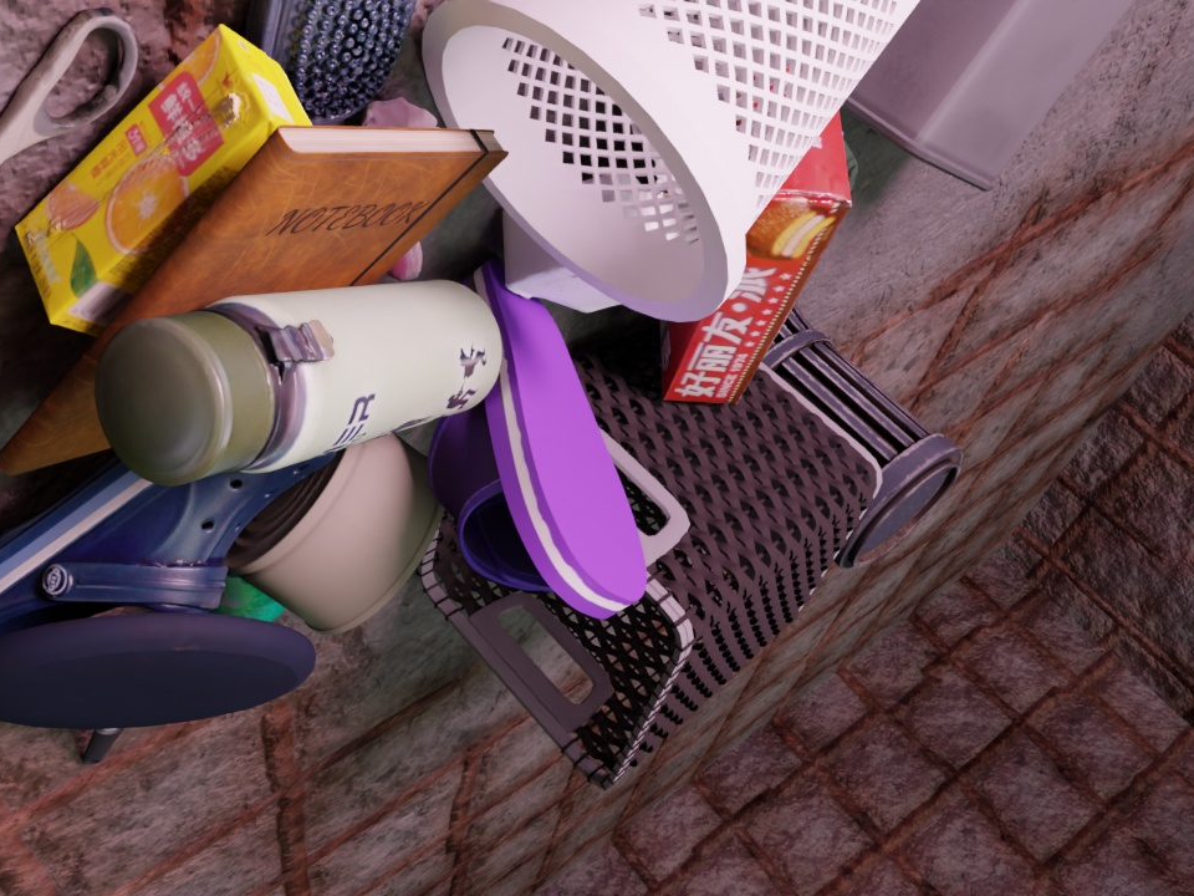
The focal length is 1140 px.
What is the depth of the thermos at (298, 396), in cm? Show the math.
Edge pixels: (99, 422), (495, 319)
True size across the line of sight ≈ 19.0 cm
Size in pixels = √((495 − 99)² + (422 − 319)²) = 409 px
Depth = focal length × true size / size in pixels = 1140 × 19.0 / 409 = 53.0 cm
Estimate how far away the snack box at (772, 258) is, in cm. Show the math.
Edge pixels: (840, 115), (668, 401)
True size across the line of sight ≈ 22.3 cm
Size in pixels = √((840 − 668)² + (401 − 115)²) = 334 px
Depth = focal length × true size / size in pixels = 1140 × 22.3 / 334 = 76.1 cm
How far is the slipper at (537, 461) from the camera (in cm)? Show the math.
Edge pixels: (474, 273), (612, 615)
True size across the line of sight ≈ 21.7 cm
Size in pixels = √((612 − 474)² + (615 − 273)²) = 369 px
Depth = focal length × true size / size in pixels = 1140 × 21.7 / 369 = 67.0 cm
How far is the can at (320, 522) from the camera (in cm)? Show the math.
Edge pixels: (278, 602), (423, 456)
True size across the line of sight ≈ 12.5 cm
Size in pixels = √((423 − 278)² + (602 − 456)²) = 206 px
Depth = focal length × true size / size in pixels = 1140 × 12.5 / 206 = 69.2 cm
